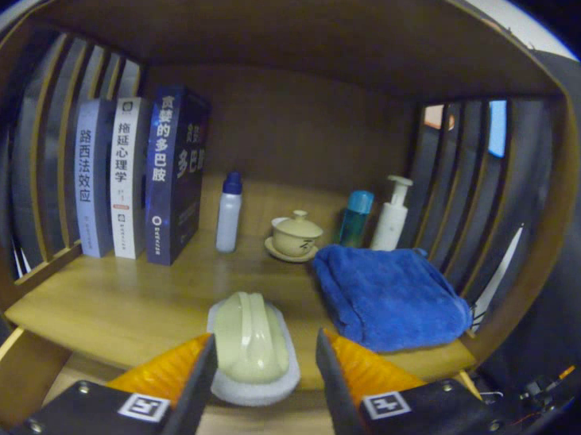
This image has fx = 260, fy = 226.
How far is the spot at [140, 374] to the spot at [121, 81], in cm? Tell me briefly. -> ~47.7 centimetres
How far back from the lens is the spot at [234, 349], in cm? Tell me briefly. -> Somewhere near 15.2 centimetres.
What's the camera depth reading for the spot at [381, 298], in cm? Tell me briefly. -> Its depth is about 23.4 centimetres.
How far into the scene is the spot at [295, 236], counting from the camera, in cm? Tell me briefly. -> Close to 36.6 centimetres.
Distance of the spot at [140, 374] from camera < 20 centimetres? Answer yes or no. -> Yes
